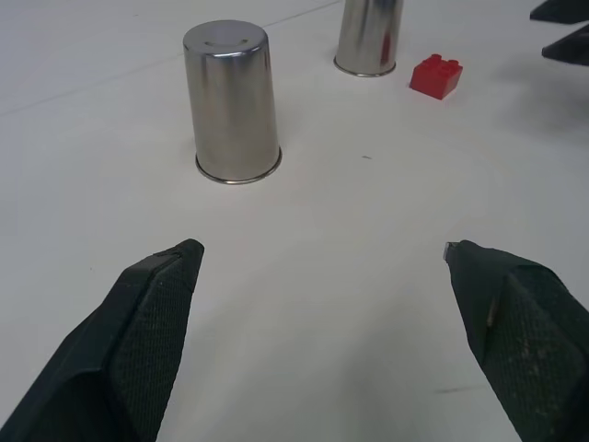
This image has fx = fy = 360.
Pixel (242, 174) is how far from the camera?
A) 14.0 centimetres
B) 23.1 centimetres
B
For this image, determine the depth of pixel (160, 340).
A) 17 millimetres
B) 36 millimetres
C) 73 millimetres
C
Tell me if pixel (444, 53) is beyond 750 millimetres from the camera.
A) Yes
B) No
B
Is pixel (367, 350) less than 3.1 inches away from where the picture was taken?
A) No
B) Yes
A
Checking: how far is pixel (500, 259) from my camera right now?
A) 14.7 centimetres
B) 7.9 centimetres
B
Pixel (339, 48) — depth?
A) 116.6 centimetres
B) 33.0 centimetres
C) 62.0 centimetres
B
